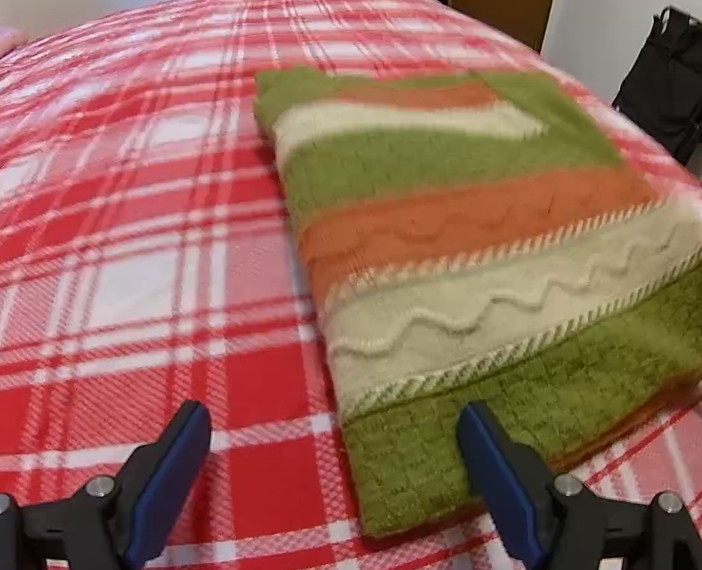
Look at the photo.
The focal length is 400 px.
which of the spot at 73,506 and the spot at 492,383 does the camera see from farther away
The spot at 492,383

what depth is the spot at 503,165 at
17.6 centimetres

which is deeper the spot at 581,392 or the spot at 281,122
The spot at 281,122

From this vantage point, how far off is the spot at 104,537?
5.1 centimetres

